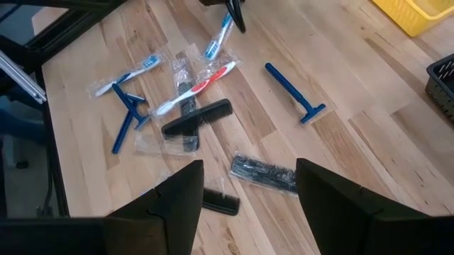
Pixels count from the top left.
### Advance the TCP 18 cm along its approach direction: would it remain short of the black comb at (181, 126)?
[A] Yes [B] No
A

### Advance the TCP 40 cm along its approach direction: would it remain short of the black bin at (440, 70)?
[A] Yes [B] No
B

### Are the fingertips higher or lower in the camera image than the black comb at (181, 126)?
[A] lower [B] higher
A

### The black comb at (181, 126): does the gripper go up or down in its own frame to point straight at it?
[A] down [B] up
A

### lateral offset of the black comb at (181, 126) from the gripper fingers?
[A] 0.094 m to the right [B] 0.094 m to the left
B

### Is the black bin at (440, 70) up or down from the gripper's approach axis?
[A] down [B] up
B

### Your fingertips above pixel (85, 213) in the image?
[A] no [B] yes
B

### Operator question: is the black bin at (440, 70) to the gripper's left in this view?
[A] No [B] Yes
A

